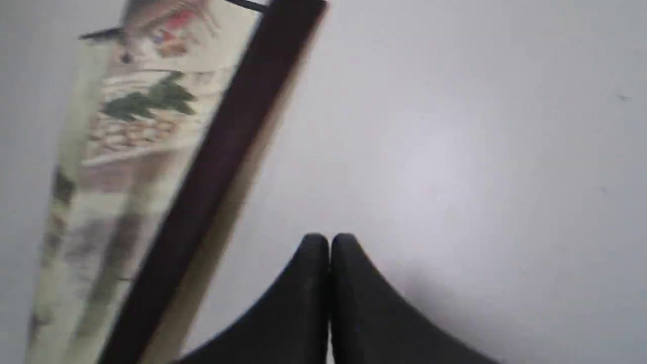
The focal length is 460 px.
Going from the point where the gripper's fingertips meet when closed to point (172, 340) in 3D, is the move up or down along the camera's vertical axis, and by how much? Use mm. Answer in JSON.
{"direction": "down", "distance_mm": 39}

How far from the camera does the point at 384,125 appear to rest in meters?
0.17

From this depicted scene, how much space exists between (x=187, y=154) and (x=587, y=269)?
149mm

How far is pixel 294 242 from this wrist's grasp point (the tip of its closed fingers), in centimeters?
4.6

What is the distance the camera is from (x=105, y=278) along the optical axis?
17.3cm

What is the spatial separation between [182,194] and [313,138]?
0.186 ft

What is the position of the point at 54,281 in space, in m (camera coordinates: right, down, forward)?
(-0.102, 0.046, 0.173)

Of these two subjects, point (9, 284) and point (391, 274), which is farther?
point (9, 284)

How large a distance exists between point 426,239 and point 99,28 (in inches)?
9.73

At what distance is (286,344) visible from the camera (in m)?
0.07

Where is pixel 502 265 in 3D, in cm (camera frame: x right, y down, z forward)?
(4.9, 3.1, 13.1)

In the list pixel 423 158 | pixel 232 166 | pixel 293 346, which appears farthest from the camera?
pixel 232 166

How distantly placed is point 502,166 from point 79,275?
15.4cm

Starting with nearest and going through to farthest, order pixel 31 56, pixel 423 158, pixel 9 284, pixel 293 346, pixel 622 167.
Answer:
1. pixel 293 346
2. pixel 622 167
3. pixel 423 158
4. pixel 9 284
5. pixel 31 56

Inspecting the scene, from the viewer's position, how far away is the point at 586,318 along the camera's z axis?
0.12 m

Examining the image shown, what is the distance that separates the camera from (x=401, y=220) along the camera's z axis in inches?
5.90

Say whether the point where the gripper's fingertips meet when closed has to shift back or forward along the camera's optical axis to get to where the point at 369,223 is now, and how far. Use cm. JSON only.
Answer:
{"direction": "forward", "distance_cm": 3.4}

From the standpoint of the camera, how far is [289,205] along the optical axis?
172 mm

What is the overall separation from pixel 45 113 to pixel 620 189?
292 mm

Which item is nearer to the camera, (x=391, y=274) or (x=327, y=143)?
(x=391, y=274)

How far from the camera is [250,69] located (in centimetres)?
20.2

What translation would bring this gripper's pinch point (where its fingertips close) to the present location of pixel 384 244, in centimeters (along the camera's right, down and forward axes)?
(1.8, -0.1, 2.9)

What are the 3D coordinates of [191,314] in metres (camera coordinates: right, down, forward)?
(-0.051, 0.059, 0.173)

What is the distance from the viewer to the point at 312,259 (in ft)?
0.32

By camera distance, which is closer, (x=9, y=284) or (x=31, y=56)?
(x=9, y=284)

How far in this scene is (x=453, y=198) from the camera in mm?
145

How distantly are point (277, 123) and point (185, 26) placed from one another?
63 millimetres
